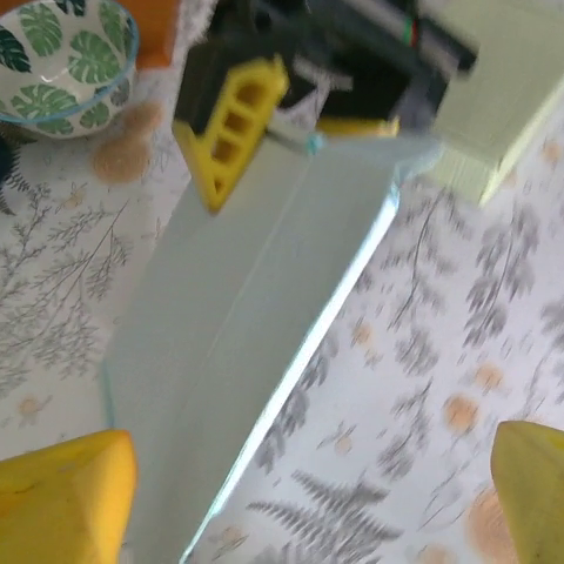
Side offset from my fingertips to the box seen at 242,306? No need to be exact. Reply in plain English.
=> From here, 2 centimetres to the left.
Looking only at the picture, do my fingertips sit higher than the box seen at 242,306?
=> No.
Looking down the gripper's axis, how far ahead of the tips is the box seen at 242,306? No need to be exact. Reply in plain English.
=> 6 centimetres more.
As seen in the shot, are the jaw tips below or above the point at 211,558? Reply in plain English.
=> The jaw tips appear above the point at 211,558 in the shot.
